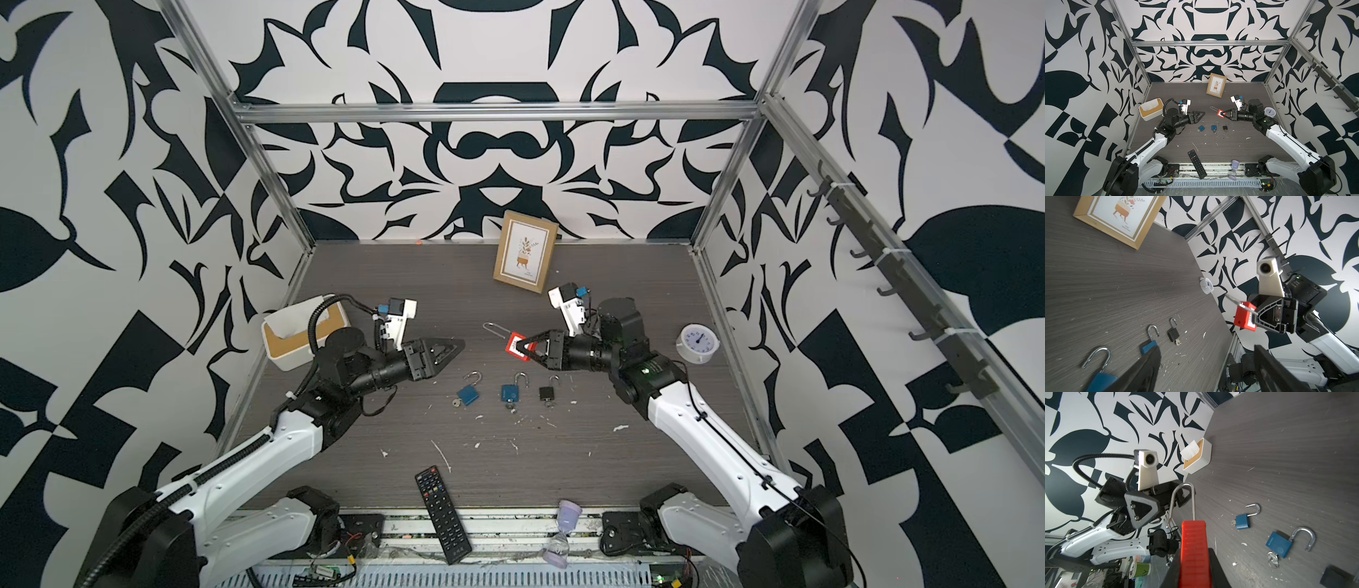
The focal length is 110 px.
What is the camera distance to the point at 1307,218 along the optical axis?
22.29 inches

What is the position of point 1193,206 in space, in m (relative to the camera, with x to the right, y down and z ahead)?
(-0.072, -0.450, 0.634)

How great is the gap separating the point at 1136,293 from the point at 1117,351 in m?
0.138

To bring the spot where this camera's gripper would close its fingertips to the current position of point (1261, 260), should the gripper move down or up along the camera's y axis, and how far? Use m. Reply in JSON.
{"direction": "up", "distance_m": 0.109}

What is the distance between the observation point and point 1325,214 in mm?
537

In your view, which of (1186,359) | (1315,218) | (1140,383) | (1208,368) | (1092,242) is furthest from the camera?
(1315,218)

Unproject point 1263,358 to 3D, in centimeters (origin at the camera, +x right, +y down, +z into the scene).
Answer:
(4.1, 4.6, 7.9)

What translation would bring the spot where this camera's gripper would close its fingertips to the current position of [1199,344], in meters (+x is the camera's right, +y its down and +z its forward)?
(-0.024, 0.146, 0.332)

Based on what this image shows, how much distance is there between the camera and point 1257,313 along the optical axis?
18.1 cm

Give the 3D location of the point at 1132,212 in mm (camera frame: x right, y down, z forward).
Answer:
(-211, -208, 315)

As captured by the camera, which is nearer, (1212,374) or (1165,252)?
(1212,374)

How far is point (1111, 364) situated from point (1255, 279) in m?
0.715

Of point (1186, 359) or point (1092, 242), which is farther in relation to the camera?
point (1186, 359)

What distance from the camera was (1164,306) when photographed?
1.192 ft

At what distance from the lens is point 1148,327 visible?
0.289 meters

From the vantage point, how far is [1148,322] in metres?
0.295

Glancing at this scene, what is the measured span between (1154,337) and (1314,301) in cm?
40.1

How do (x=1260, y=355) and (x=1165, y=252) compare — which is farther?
(x=1165, y=252)

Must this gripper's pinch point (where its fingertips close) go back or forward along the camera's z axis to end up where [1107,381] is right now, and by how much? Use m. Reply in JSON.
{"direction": "forward", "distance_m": 0.088}

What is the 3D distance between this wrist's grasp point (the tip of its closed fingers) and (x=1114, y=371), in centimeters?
22.0

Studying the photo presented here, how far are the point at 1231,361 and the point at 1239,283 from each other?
1.418ft

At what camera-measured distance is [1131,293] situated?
0.956ft

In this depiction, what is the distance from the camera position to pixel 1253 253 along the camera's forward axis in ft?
2.239

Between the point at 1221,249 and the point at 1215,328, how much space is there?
0.491 meters

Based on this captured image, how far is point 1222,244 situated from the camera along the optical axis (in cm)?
75.3

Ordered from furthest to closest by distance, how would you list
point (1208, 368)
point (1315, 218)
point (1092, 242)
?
point (1315, 218), point (1208, 368), point (1092, 242)

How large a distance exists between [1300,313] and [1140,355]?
39.5 cm
